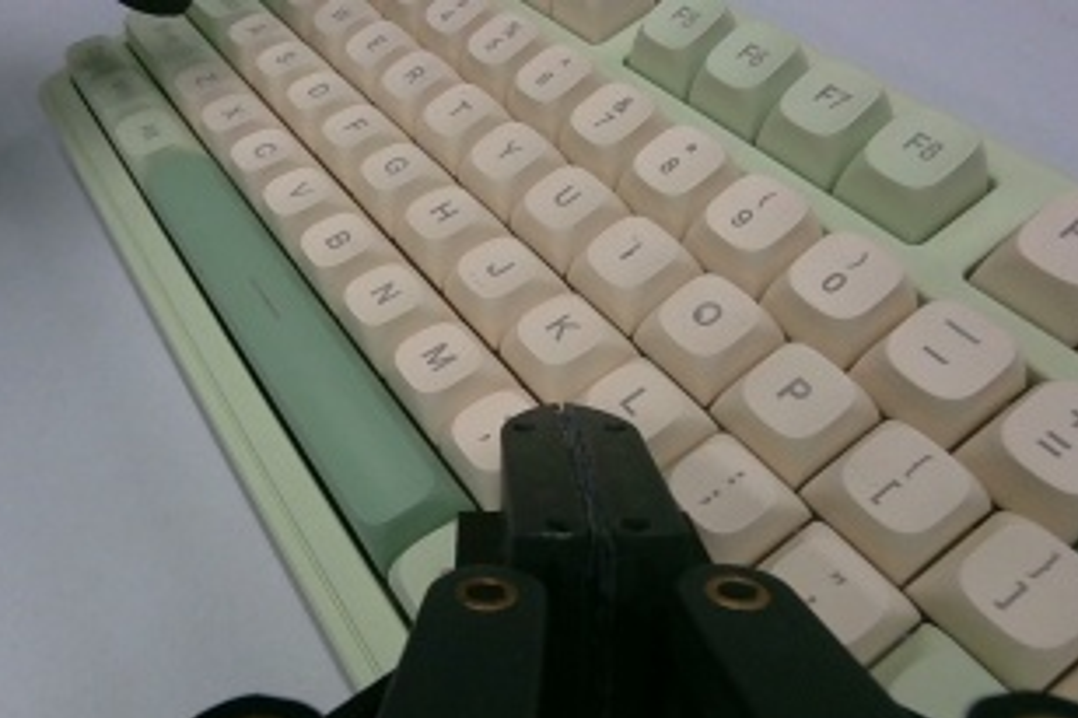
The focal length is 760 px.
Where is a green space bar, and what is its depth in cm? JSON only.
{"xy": [397, 495], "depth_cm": 11.6}
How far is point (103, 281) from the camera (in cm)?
19.7
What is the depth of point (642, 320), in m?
0.127
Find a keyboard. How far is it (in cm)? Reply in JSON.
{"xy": [467, 208], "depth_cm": 14.5}
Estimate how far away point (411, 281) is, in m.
0.138
